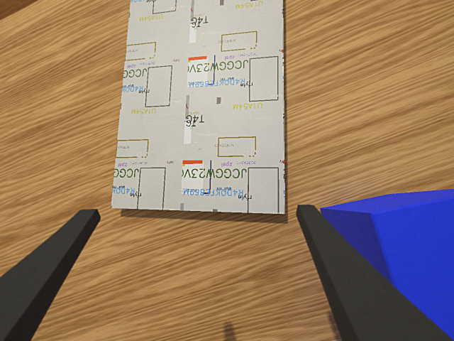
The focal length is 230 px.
**Question:** Tell me which way, left or right, the TCP should go for the box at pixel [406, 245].
**Answer:** right

**Question:** Quick one: fingertip distance to the book, in millimetres?
**Answer:** 143

**Question:** Depth estimate for the spot at pixel [25, 125], please. Report lengths in millimetres.
**Answer:** 260

**Question:** Give the lateral move that would center the gripper on the spot at pixel [231, 180]. Report lengths in millimetres.
**Answer:** 17 right

